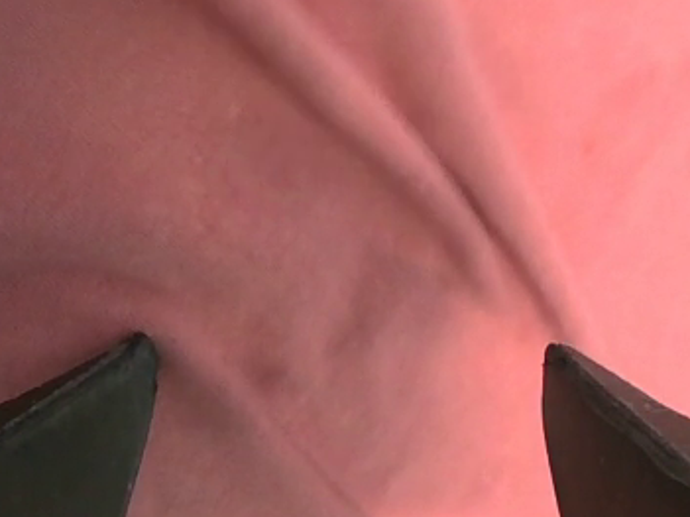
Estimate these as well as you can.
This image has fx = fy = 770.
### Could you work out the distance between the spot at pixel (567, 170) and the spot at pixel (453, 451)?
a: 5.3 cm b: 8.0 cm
b

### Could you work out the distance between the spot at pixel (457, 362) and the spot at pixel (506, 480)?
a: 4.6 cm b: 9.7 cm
a

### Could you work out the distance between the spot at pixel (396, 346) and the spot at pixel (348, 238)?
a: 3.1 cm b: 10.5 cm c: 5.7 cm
a

